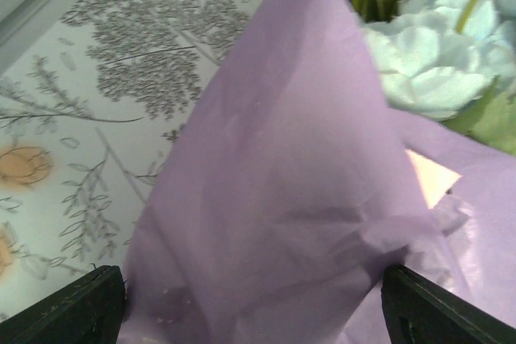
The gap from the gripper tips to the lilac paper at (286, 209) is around 28mm.
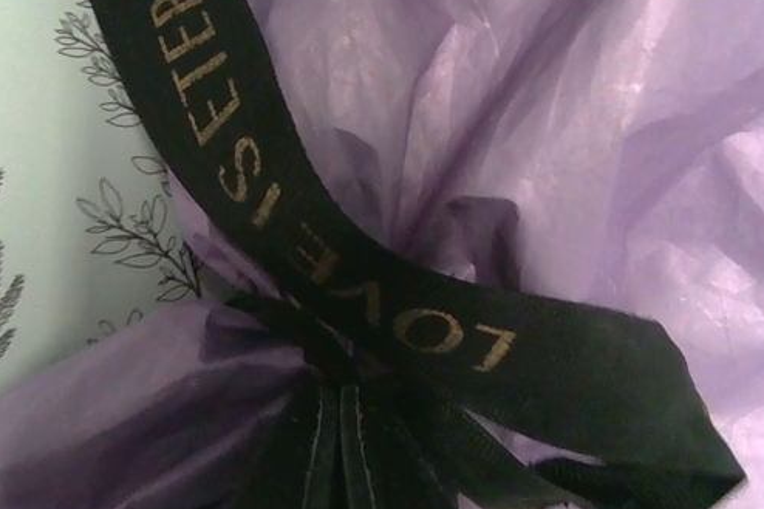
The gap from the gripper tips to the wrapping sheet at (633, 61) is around 74mm.
